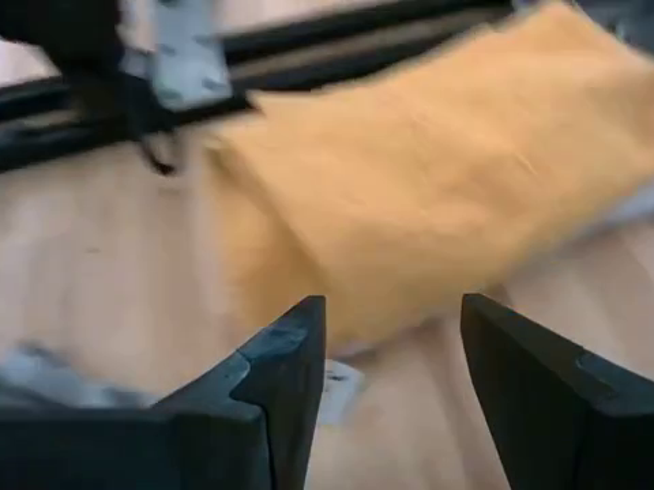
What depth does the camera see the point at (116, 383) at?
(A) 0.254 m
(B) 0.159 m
(A)
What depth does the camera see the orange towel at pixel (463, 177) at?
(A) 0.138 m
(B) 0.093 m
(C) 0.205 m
(C)
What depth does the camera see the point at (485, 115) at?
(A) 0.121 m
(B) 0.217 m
(B)
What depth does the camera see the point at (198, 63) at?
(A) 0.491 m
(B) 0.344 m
(B)
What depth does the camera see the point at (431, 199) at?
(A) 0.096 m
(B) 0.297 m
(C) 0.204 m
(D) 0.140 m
(C)
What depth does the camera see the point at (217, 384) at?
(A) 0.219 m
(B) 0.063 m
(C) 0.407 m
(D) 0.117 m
(B)
